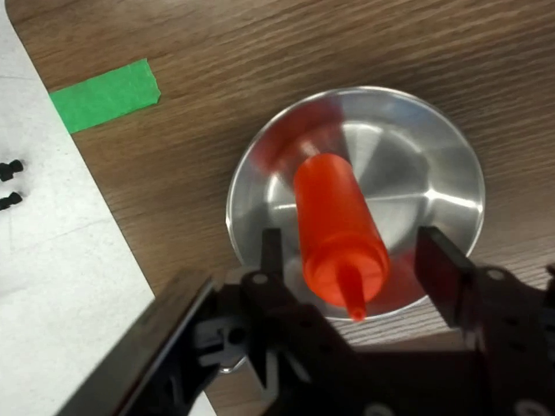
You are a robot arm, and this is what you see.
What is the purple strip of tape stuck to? The tape is green, not purple; it's stuck to the brown surface.
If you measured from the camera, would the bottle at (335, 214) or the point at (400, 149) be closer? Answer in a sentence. The bottle sits closer.
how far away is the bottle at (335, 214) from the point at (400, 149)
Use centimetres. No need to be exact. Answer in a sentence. The distance is about 8 cm.
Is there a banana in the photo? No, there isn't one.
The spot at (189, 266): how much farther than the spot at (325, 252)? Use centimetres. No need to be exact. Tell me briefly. 12 cm, approximately.
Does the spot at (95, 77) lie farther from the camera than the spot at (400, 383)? yes
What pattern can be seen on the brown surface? It has a streaky wood-grain pattern.
